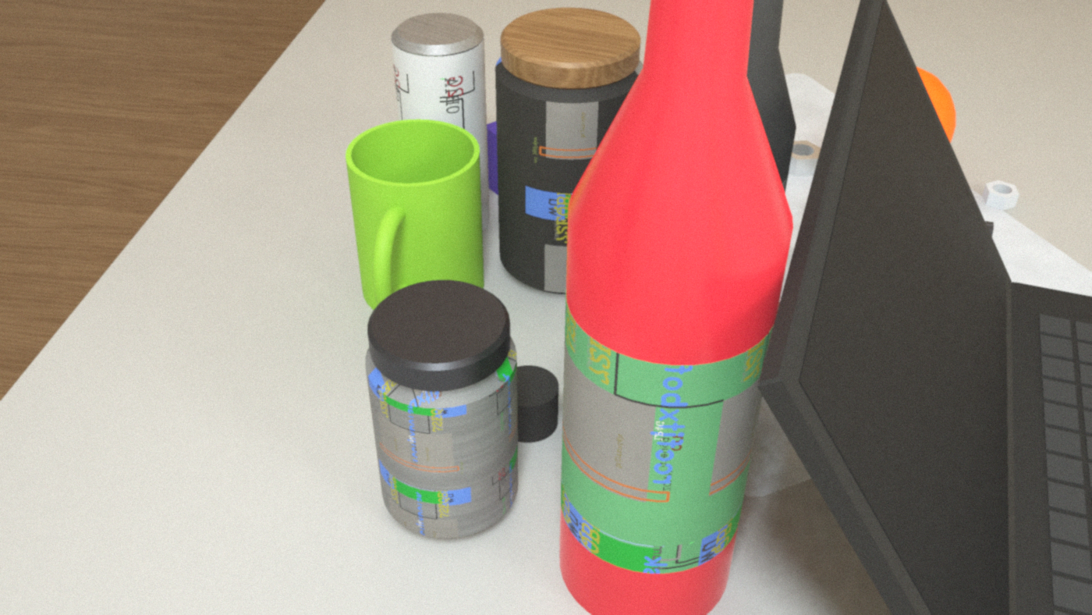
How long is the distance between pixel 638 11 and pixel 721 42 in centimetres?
68.3

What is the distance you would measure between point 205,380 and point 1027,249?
50.4 cm

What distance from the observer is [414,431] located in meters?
0.434

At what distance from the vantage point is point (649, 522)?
400mm

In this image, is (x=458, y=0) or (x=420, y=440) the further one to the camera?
(x=458, y=0)

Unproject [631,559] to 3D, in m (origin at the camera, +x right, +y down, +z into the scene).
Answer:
(0.034, 0.100, 0.415)

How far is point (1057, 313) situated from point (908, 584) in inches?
12.53

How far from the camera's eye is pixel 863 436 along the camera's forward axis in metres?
0.344

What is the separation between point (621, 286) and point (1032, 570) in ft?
0.823

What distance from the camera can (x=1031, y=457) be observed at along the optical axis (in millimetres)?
508

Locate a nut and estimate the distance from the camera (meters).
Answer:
(803, 158), 0.726 meters

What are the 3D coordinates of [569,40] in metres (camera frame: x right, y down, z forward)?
(0.012, -0.141, 0.554)

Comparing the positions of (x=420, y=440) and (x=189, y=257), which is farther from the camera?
(x=189, y=257)

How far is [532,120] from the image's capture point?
0.553m

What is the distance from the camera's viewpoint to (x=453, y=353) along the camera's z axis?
16.56 inches

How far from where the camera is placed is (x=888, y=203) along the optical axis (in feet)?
1.458

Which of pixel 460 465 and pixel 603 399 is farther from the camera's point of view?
pixel 460 465

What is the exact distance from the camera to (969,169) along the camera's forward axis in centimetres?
74.3
